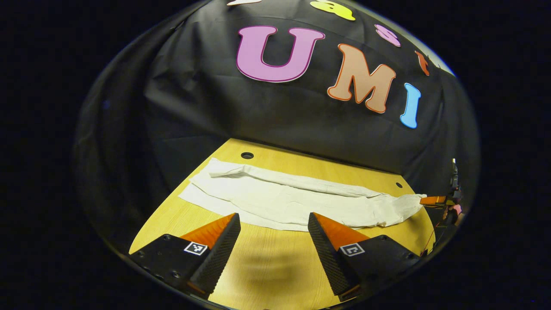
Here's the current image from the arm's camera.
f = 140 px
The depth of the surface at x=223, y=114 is 0.553m.
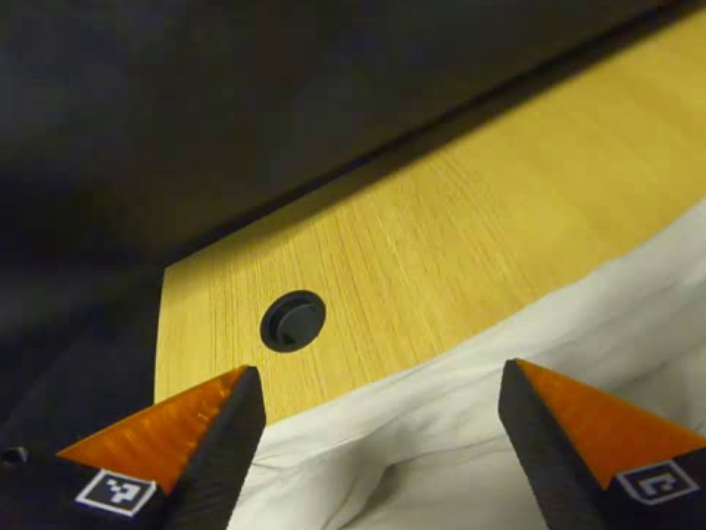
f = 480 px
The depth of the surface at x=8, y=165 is 0.258m.
